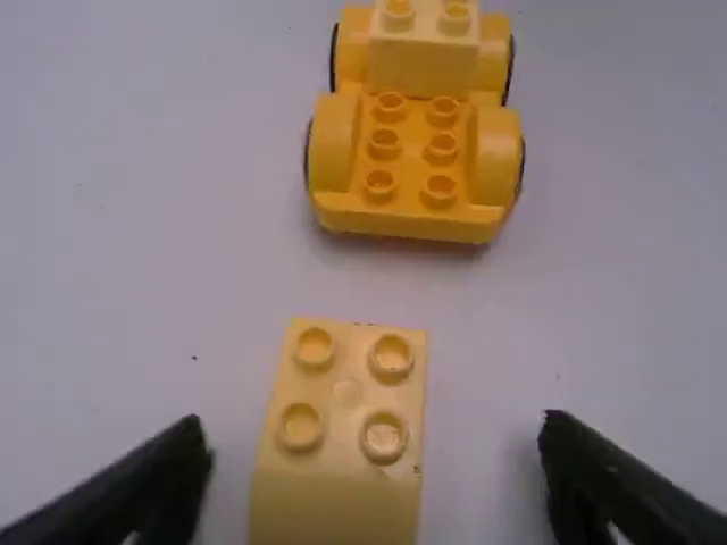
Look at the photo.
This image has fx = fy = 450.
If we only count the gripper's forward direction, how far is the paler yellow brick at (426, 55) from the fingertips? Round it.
7 centimetres
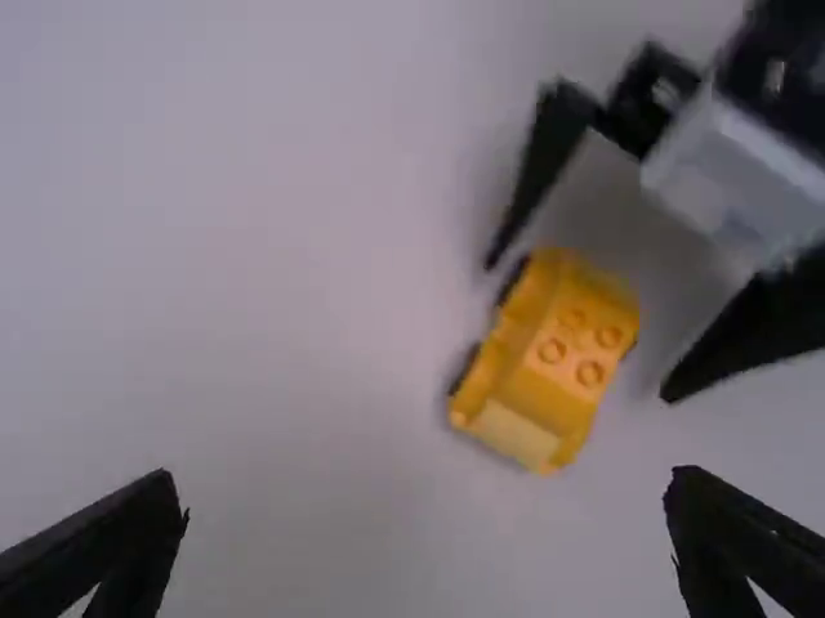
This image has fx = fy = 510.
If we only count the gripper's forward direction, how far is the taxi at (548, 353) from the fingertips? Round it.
12 centimetres
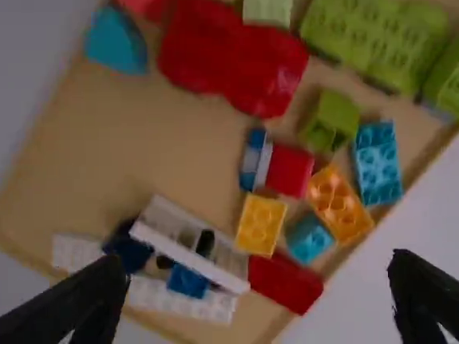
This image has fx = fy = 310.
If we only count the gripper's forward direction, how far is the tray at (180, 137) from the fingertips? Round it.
16 centimetres
